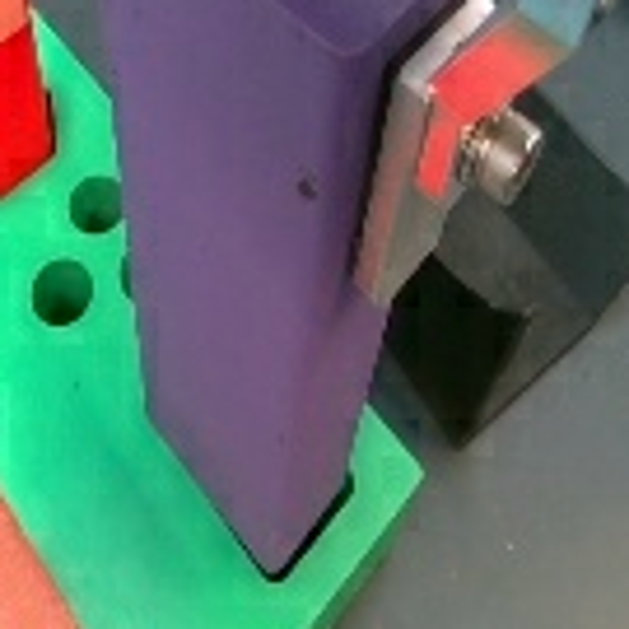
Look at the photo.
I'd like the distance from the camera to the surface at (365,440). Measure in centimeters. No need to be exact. 24 centimeters
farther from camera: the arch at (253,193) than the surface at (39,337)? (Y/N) N
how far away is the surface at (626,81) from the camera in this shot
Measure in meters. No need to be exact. 0.40 meters
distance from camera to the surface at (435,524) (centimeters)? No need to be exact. 29 centimeters
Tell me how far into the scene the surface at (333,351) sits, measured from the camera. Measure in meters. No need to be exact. 0.16 meters
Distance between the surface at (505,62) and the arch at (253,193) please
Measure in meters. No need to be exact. 0.05 meters
